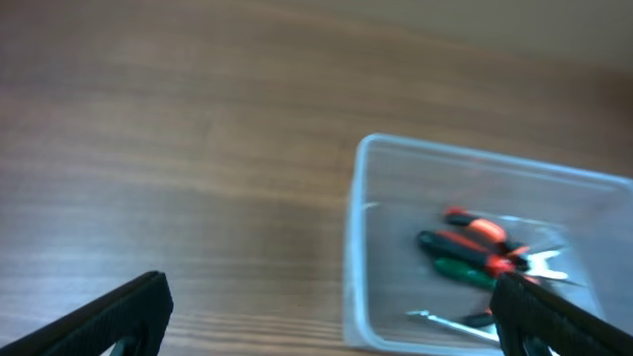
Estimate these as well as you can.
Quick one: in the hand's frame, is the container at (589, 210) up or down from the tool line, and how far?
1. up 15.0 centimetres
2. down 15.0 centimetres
2
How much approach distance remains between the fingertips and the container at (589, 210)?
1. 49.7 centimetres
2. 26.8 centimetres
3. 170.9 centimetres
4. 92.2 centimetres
2
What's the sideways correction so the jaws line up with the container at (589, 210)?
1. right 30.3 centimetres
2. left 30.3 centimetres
1
